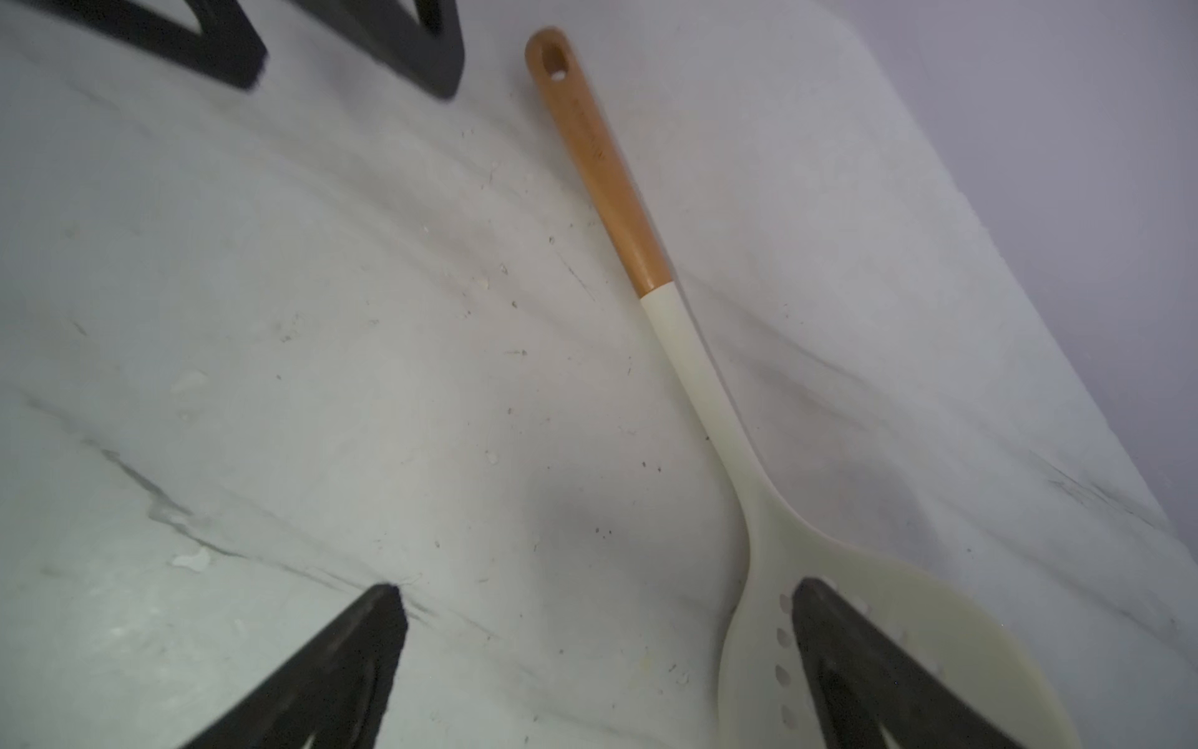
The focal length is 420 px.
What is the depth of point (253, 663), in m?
0.135
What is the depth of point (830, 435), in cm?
21.3
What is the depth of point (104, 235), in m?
0.148
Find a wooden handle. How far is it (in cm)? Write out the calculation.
Location: (555, 68)
Edges: (537, 31), (656, 286)
Span in the image = √((656 - 537)² + (286 - 31)²) = 281 px
Real span ≈ 12.1 cm
Distance from the camera = focal length × real span / span in the image = 420 × 12.1 / 281 = 18.1 cm
